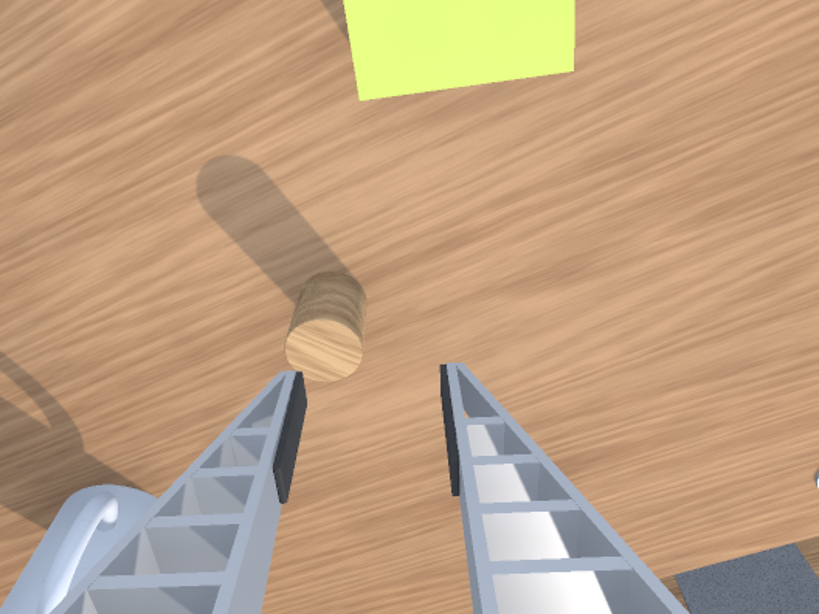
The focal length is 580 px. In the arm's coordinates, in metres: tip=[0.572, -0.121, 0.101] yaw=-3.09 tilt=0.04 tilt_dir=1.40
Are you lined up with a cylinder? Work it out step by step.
Cylinder: pixel (328, 327)
Spot straight below the gripper: (384, 188)
Gap right in the picture: about -0.024 m
Gap up in the picture: about -0.042 m
Picture right, in the arm's axes = (cos(yaw), sin(yaw)) = (cos(-3.09), sin(-3.09)) = (-0.999, -0.052)
Picture up, in the arm's axes = (-sin(yaw), cos(yaw)) = (0.052, -0.999)
Move = gap right * picture right + gap up * picture up = -0.024 * (-0.999, -0.052) + (-0.042) * (0.052, -0.999) = (0.022, 0.043) m
New position = tip + move = (0.572, -0.121) + (0.022, 0.043) = (0.594, -0.078) m
Length of the move = sqrt(0.022^2 + 0.043^2) = 0.048 m
Lined up (within 0.02 m)? 0.048 >= 0.02, so no
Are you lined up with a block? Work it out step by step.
Block: pixel (463, 19)
Spot straight below the gripper: (384, 188)
Gap right in the picture: about 0.028 m
Gap up in the picture: about 0.069 m
Picture right, in the arm's axes = (cos(yaw), sin(yaw)) = (cos(-3.09), sin(-3.09)) = (-0.999, -0.052)
Picture up, in the arm's axes = (-sin(yaw), cos(yaw)) = (0.052, -0.999)
Move = gap right * picture right + gap up * picture up = 0.028 * (-0.999, -0.052) + 0.069 * (0.052, -0.999) = (-0.024, -0.070) m
New position = tip + move = (0.572, -0.121) + (-0.024, -0.070) = (0.548, -0.191) m
Length of the move = sqrt((-0.024)^2 + (-0.070)^2) = 0.074 m
Lined up (within 0.02 m)? 0.074 >= 0.02, so no
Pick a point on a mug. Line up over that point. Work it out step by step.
Mug: pixel (31, 582)
Spot straight below the gripper: (384, 188)
Gap right in the picture: about -0.181 m
Gap up in the picture: about -0.170 m
Picture right, in the arm's axes = (cos(yaw), sin(yaw)) = (cos(-3.09), sin(-3.09)) = (-0.999, -0.052)
Picture up, in the arm's axes = (-sin(yaw), cos(yaw)) = (0.052, -0.999)
Move = gap right * picture right + gap up * picture up = -0.181 * (-0.999, -0.052) + (-0.170) * (0.052, -0.999) = (0.172, 0.179) m
New position = tip + move = (0.572, -0.121) + (0.172, 0.179) = (0.744, 0.058) m
Length of the move = sqrt(0.172^2 + 0.179^2) = 0.248 m
Lined up to begin with (within 0.02 m)? 0.248 >= 0.02, so no
